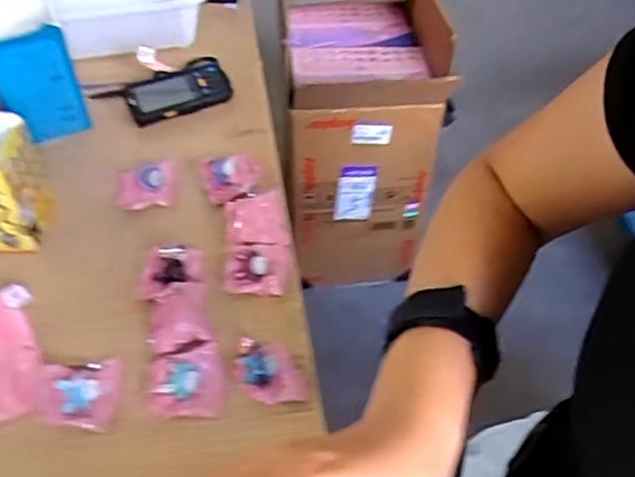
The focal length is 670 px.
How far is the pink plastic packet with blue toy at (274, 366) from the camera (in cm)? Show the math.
Edges: (235, 373), (300, 373)
Physical size ~ 6.7 cm
Size in pixels = 300 - 235 = 65 px
Depth = focal length * physical size / size in pixels = 670 * 6.7 / 65 = 69.1 cm
